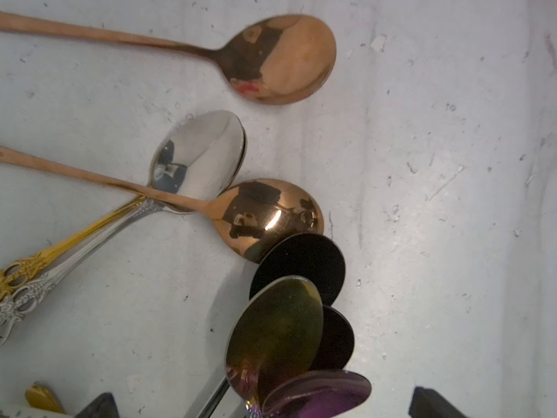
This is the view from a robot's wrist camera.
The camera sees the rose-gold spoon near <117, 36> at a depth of 0.143 m.
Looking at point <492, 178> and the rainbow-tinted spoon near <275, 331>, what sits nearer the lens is the rainbow-tinted spoon near <275, 331>.
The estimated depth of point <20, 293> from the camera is 0.131 m.
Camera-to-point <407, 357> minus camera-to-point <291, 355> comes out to 0.031 m.
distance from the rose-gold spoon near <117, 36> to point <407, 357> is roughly 0.205 m
